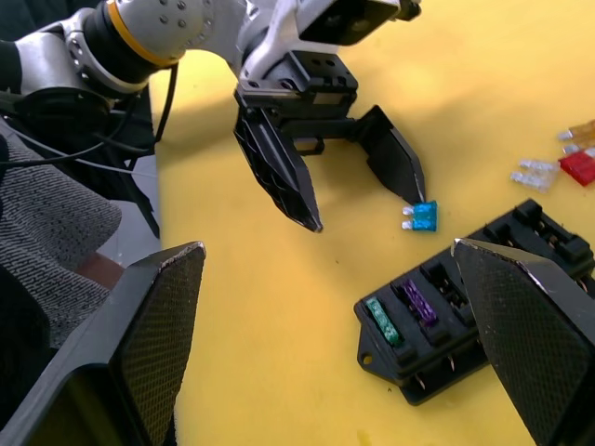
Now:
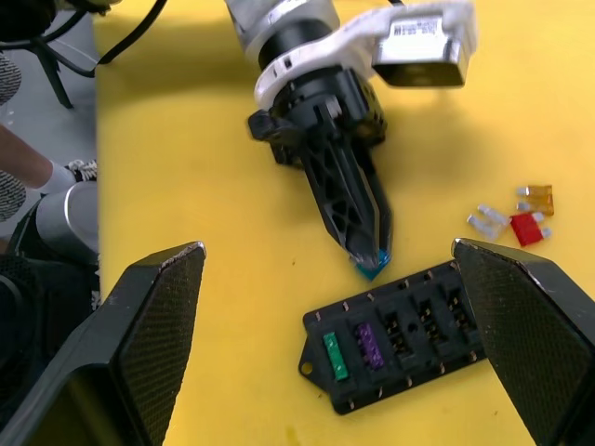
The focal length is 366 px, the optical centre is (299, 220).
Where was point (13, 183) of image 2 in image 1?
hidden
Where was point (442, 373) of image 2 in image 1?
hidden
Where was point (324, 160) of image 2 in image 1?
moved
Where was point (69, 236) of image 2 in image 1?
hidden
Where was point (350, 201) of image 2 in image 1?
moved
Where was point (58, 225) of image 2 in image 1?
hidden
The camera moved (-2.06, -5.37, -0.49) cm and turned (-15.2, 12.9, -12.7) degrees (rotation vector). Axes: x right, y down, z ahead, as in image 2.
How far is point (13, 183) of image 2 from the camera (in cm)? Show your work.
In image 1: hidden, so can't triangulate
Estimated depth ≈ 58.2 cm
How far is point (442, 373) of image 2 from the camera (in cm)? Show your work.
In image 1: hidden, so can't triangulate
Estimated depth ≈ 17.3 cm
